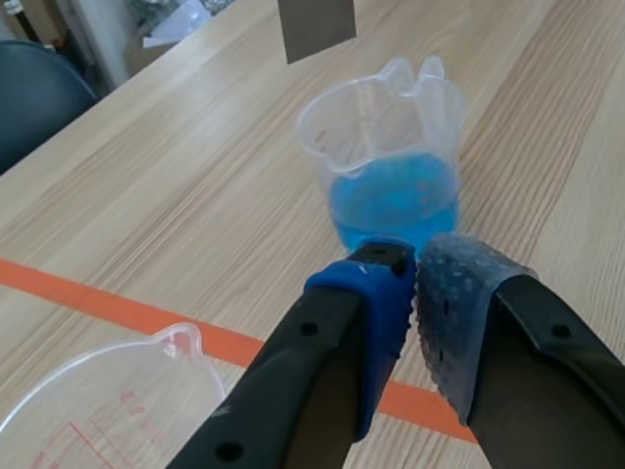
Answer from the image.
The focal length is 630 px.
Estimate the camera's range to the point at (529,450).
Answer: It's about 8.0 centimetres away.
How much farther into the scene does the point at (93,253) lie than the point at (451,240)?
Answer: Close to 35.2 centimetres.
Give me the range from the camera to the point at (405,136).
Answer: Depth: 39.0 centimetres.
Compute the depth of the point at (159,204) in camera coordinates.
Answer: 49.2 centimetres or so.
